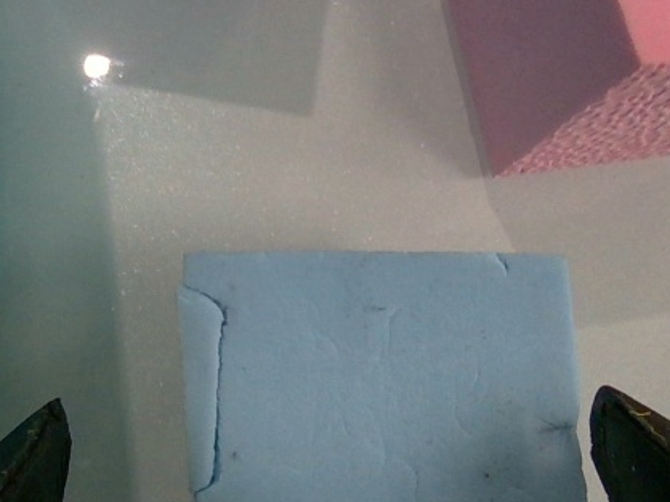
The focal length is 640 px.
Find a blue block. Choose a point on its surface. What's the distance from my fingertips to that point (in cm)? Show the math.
Where the fingertips would meet: at (310, 394), depth ≈ 10.2 cm
Blue block: at (388, 486), depth ≈ 8.8 cm
Ahead = object depth - fingertip depth = 8.8 - 10.2 = -1.4 cm
Right of the fingertips ≈ 1.0 cm
Down from the fingertips ≈ 1.0 cm
Straight-line distance = √(ahead² + right² + down²) = √((-1.4)² + 1.0² + 1.0²) = 2.0 cm
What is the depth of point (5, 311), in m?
0.154
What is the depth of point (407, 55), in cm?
17.6
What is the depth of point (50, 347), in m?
0.153
